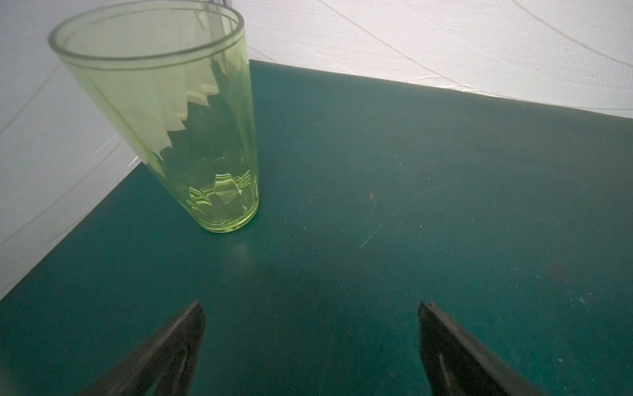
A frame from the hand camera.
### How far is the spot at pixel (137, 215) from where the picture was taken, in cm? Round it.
The spot at pixel (137, 215) sits about 20 centimetres away.

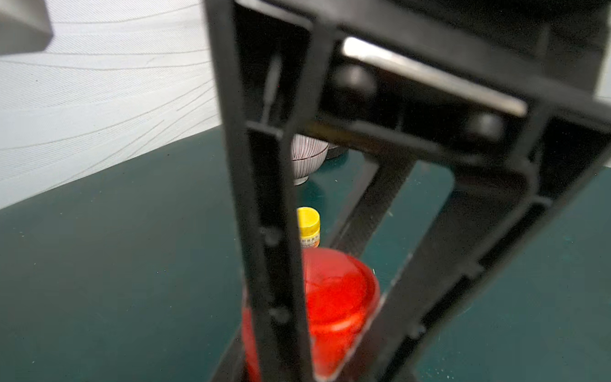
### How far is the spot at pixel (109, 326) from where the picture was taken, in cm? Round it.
The spot at pixel (109, 326) sits about 28 centimetres away.

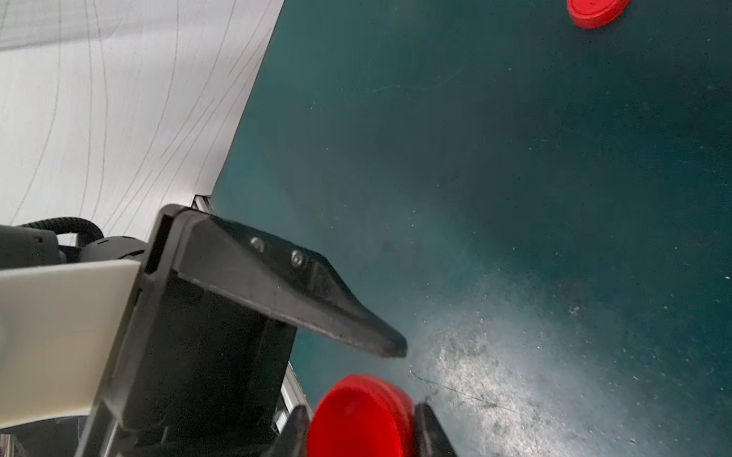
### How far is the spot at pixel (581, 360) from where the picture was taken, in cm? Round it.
The spot at pixel (581, 360) sits about 22 centimetres away.

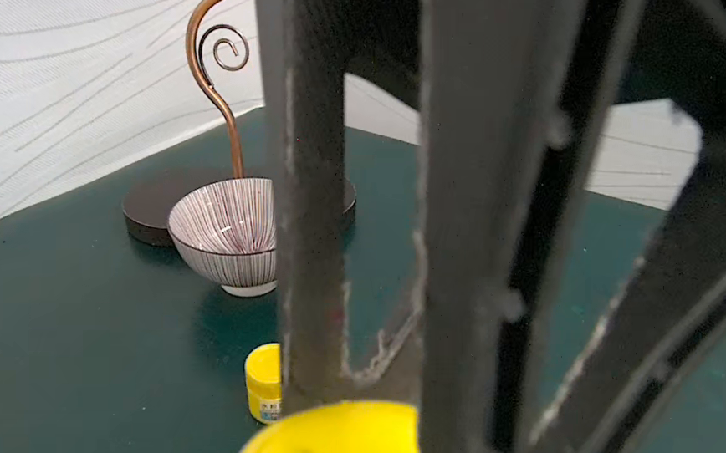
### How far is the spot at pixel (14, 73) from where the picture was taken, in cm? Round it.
The spot at pixel (14, 73) sits about 53 centimetres away.

